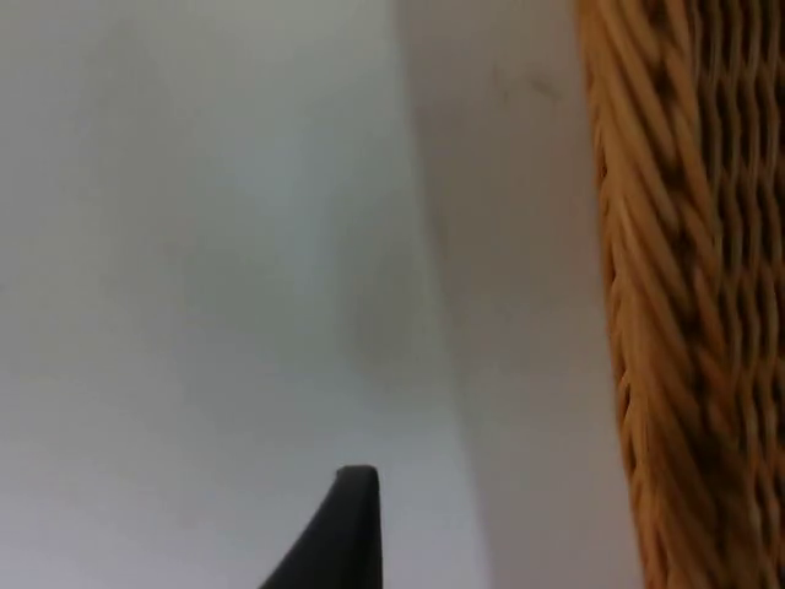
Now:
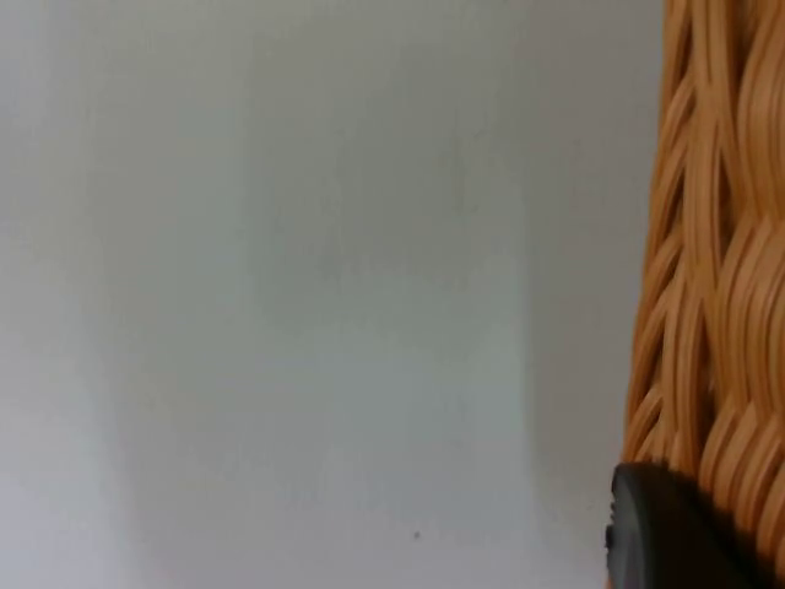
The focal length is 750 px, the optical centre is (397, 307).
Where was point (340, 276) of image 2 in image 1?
[208, 520]
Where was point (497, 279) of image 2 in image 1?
[418, 487]
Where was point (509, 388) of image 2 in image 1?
out of view
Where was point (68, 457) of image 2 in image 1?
out of view
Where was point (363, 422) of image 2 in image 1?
out of view
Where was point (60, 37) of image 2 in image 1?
out of view
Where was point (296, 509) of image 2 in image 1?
out of view
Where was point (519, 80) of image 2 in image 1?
[406, 250]
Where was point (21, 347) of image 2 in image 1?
out of view
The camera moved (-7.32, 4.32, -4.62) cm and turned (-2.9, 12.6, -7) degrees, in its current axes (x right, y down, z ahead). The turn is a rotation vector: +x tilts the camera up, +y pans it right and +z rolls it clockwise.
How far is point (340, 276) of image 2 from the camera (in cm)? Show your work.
Match in image 1: (208, 520)
Lens distortion: small
With the camera's turn undone = (208, 520) rotated by (2.9, -12.6, 7) degrees = (-2, 460)
Parallax in x = -2 - 340 = -342 px
Pixels from centre = -2 - 397 = -399 px
Depth = (focal length * move right - pixels from centre * move ahead) / parallax = (750 * (-7.32) - (-399) * (-4.62)) / (-342) = (-5490 - 1843.38) / (-342) = -7333.38 / (-342) = 21.4 cm
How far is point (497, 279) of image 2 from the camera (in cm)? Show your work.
Match in image 1: (418, 487)
Lens distortion: small
With the camera's turn undone = (418, 487) rotated by (2.9, -12.6, 7) degrees = (232, 442)
Parallax in x = 232 - 497 = -265 px
Pixels from centre = 232 - 397 = -165 px
Depth = (focal length * move right - pixels from centre * move ahead) / parallax = (750 * (-7.32) - (-165) * (-4.62)) / (-265) = (-5490 - 762.3) / (-265) = -6252.3 / (-265) = 23.6 cm
